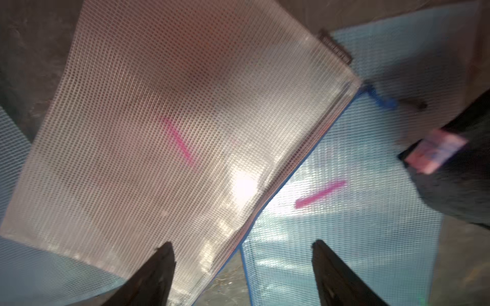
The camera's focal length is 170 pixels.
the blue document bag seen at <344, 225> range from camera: 203 millimeters
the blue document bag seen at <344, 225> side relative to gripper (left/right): right
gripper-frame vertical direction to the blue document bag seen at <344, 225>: down
